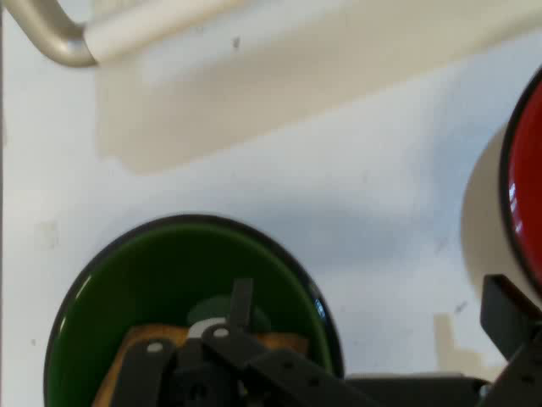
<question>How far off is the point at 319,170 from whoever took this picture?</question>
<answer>303 millimeters</answer>
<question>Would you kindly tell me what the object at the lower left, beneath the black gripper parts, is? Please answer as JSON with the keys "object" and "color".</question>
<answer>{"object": "bowl", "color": "dark green"}</answer>
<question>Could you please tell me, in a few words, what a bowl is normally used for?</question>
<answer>Holding or serving food.</answer>
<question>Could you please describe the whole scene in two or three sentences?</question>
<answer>A white surface is seen from above, with a dark green bowl at the lower left and part of a red, dark-rimmed object at the right edge. Black gripper parts reach in from the bottom, over a brown item inside the green bowl. A bent metallic bar with a pale section crosses the top left, and shadows fall across the surface.</answer>
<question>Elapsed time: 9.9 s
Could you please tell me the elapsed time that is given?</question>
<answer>The elapsed time is 9.9 s.</answer>
